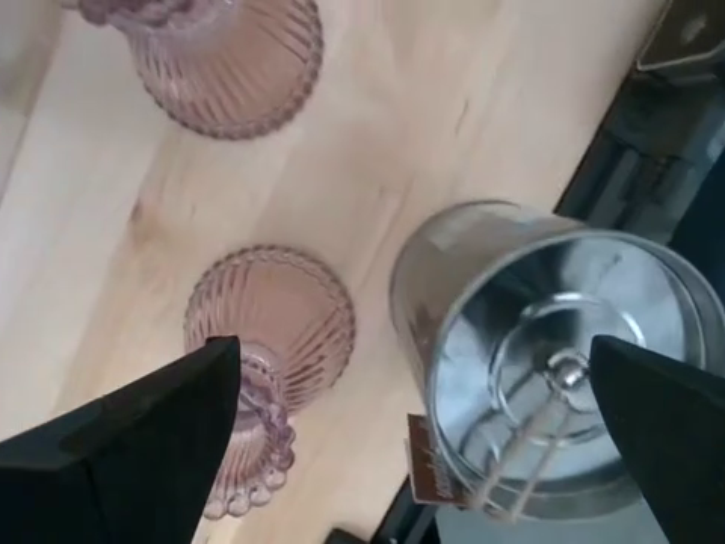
The silver candle tin at [555, 355] is positioned to the gripper's right.
The z-distance from the camera to the silver candle tin at [555, 355] is 0.124 meters.
